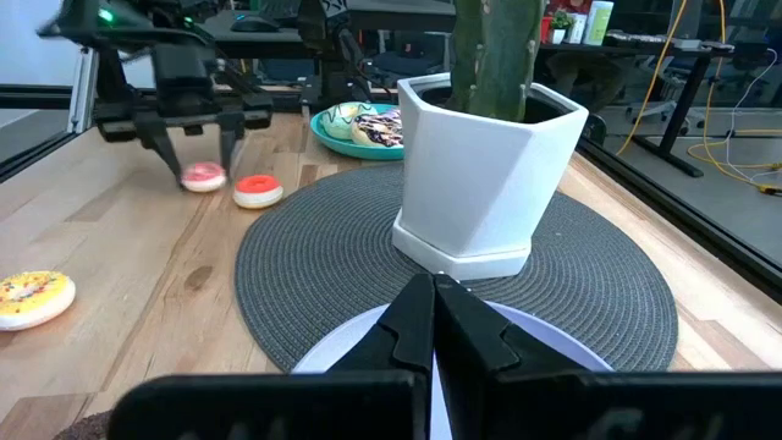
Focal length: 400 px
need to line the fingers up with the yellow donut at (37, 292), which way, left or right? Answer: left
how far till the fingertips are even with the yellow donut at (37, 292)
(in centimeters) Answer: 14.0 centimeters
